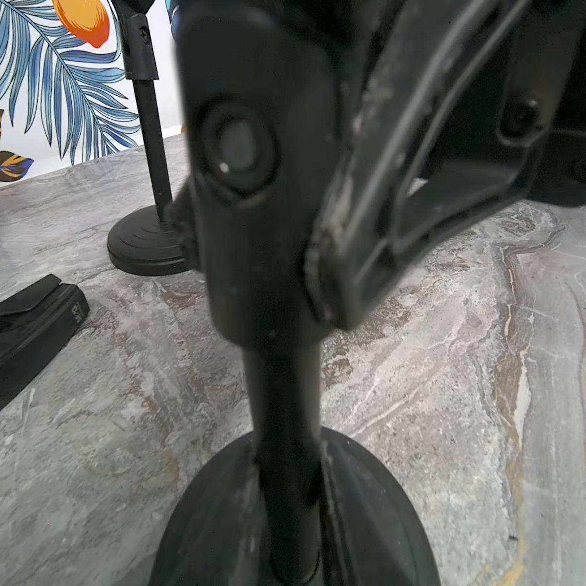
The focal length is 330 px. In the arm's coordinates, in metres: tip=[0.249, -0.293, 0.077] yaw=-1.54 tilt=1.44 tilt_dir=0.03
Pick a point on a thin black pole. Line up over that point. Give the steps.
Thin black pole: pixel (295, 436)
Going straight down, the gripper lands at: (293, 558)
Offset right in the image ≈ 0.001 m
Offset up in the image ≈ -0.015 m, after correcting for the viewing angle (in raw pixels, the point is above the landing spot)
Image right, in the arm's axes = (cos(yaw), sin(yaw)) = (cos(-1.54), sin(-1.54)) = (0.031, -1.000)
Image up, in the arm's axes = (-sin(yaw), cos(yaw)) = (1.000, 0.031)
Move = offset right × image right + offset up × image up = 0.001 × (0.031, -1.000) + (-0.015) × (1.000, 0.031) = (-0.015, -0.001) m
New position = tip + move = (0.249, -0.293) + (-0.015, -0.001) = (0.234, -0.294) m
Distance to move = √((-0.015)² + (-0.001)²) = 0.015 m
Lined up before moving (within 0.02 m)? 0.015 < 0.02, so yes
